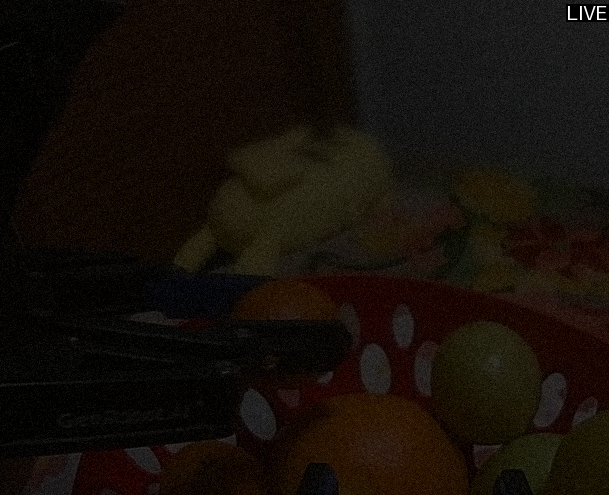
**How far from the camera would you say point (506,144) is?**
approximately 196.7 centimeters

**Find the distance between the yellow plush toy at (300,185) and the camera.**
approximately 97.6 centimeters

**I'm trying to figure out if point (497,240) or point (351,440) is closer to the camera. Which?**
point (351,440)

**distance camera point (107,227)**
approximately 88.5 centimeters

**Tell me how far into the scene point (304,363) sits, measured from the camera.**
approximately 17.2 centimeters

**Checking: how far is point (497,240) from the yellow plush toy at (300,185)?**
approximately 39.5 centimeters

